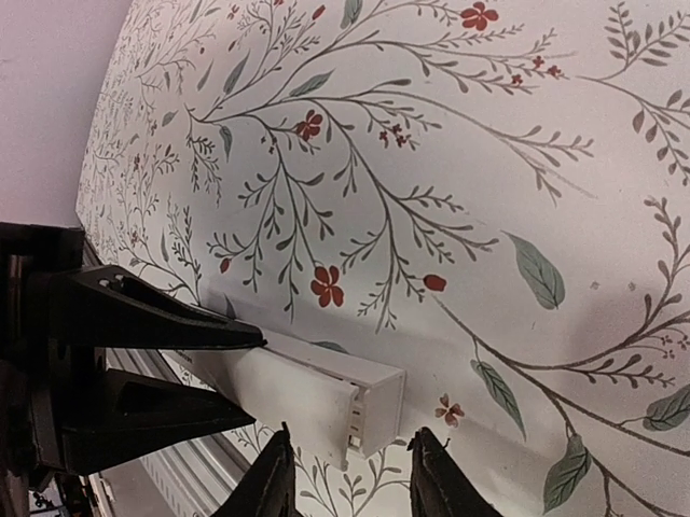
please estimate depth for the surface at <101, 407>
Approximately 11.2 cm

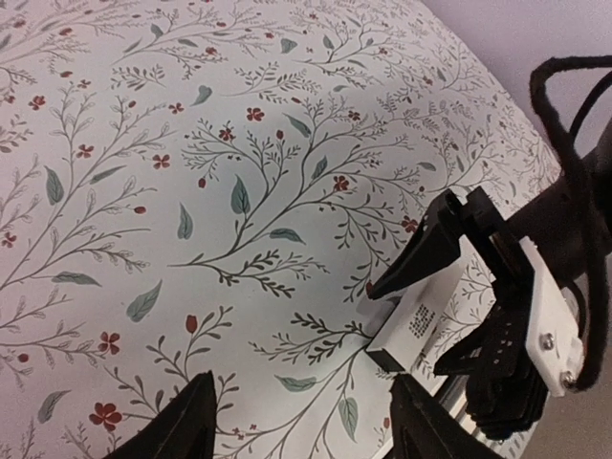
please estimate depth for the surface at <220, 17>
Approximately 31.4 cm

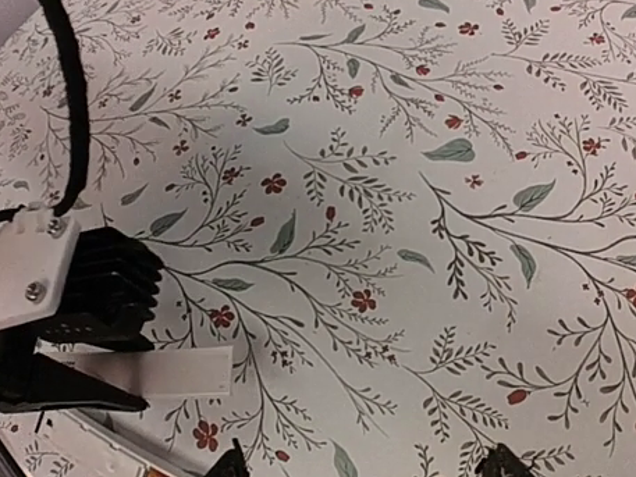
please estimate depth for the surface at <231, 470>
Approximately 8.5 cm

